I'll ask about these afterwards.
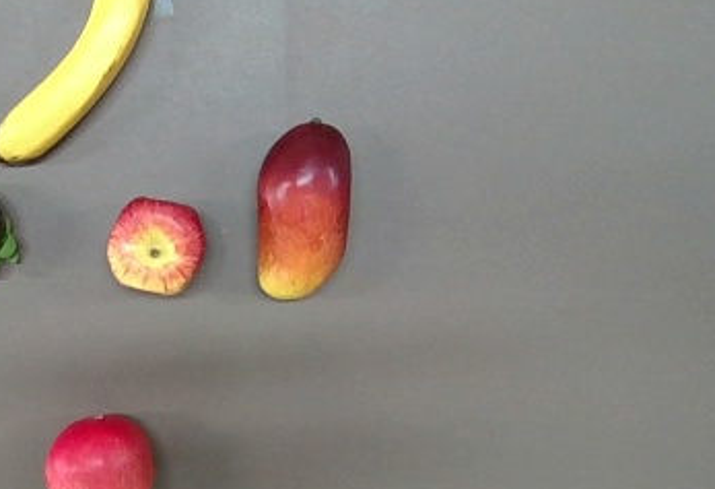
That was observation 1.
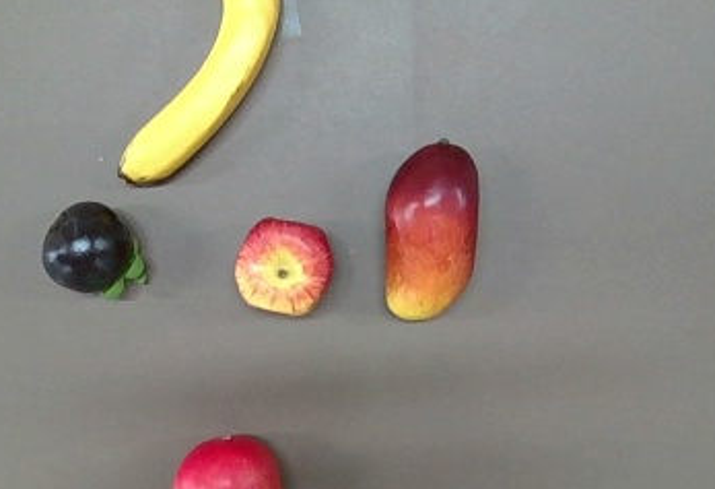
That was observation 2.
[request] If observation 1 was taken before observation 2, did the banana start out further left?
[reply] yes
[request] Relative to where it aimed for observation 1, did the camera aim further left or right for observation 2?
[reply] left
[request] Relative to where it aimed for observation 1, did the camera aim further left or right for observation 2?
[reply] left
